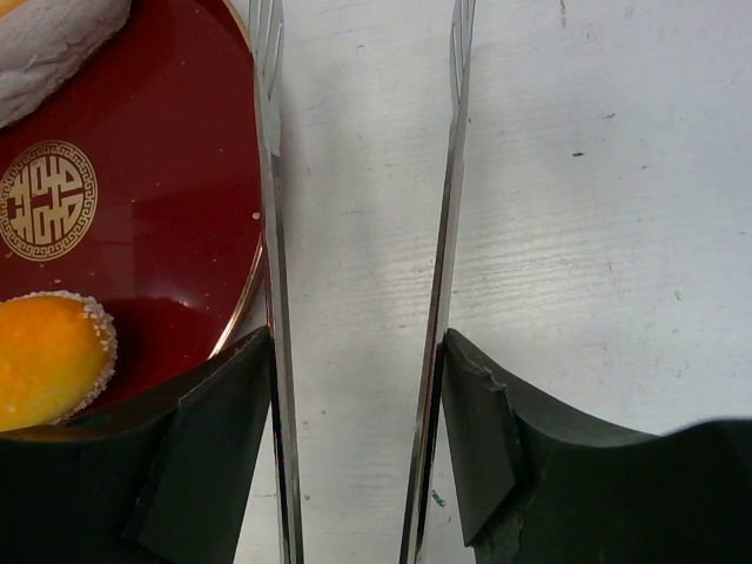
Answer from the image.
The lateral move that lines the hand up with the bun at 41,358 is 5 inches to the left.
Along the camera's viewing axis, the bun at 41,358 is 8 inches out.
